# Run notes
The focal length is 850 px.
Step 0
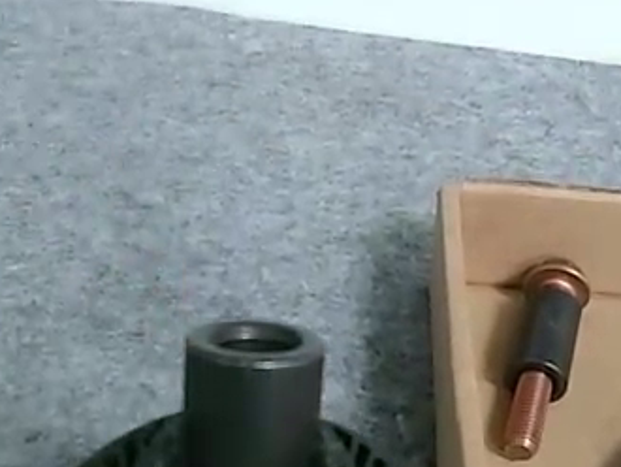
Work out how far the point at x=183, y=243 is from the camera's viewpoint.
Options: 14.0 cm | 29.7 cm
29.7 cm
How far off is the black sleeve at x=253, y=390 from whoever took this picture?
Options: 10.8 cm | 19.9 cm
10.8 cm
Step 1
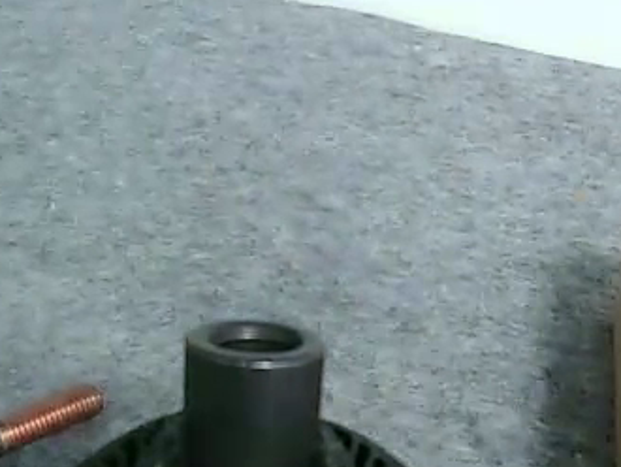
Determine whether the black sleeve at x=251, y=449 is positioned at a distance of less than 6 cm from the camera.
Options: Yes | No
No
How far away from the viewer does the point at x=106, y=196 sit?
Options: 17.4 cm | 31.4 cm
31.4 cm
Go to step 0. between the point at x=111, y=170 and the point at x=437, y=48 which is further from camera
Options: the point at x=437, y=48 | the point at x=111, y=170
the point at x=437, y=48
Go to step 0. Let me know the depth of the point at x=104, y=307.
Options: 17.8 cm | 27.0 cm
27.0 cm
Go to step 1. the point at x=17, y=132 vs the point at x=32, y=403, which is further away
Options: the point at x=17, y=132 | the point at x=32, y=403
the point at x=17, y=132
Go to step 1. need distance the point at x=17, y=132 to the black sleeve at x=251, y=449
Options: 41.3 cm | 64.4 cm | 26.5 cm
26.5 cm
